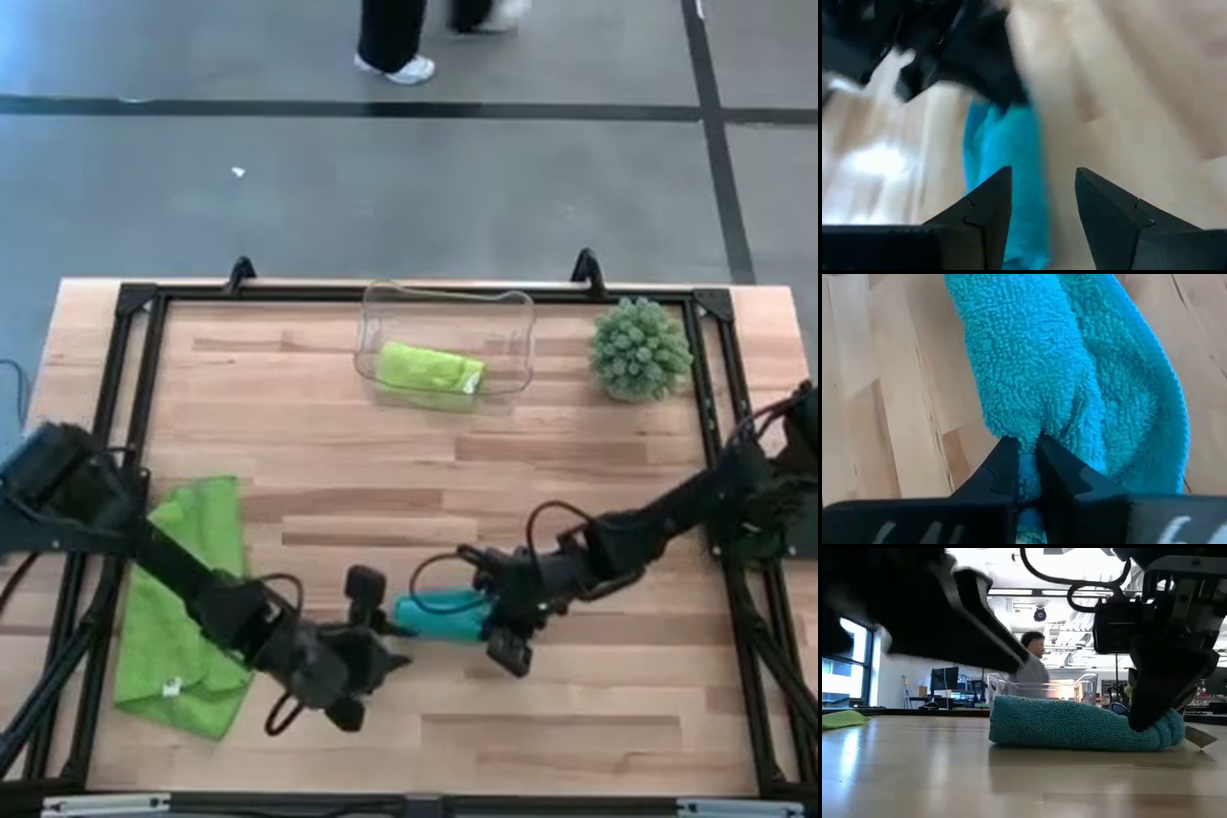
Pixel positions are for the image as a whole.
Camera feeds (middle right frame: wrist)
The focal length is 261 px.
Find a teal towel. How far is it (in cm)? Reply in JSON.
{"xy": [1051, 429], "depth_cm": 10.1}
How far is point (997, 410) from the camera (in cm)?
10.4
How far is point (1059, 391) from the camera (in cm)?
10.2
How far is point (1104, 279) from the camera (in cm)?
10.3
